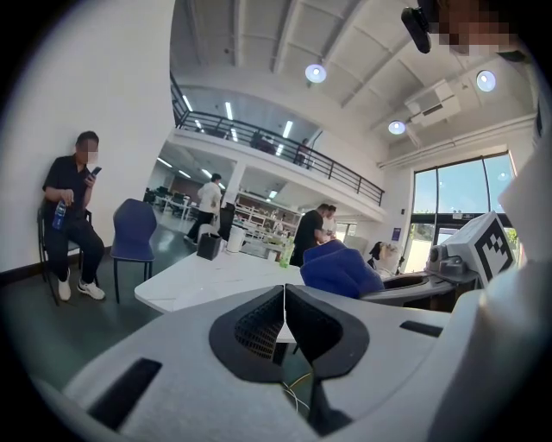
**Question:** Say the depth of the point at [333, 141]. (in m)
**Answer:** Looks like 4.334 metres.

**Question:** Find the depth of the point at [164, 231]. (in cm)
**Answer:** It's roughly 295.8 centimetres from the lens.

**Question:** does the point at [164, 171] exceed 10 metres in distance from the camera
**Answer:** No

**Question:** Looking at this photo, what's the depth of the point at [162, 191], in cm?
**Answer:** Looks like 499.1 centimetres.

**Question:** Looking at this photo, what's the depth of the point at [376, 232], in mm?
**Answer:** I'd say 4595 millimetres.

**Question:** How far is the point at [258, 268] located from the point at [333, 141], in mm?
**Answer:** roughly 5369 millimetres

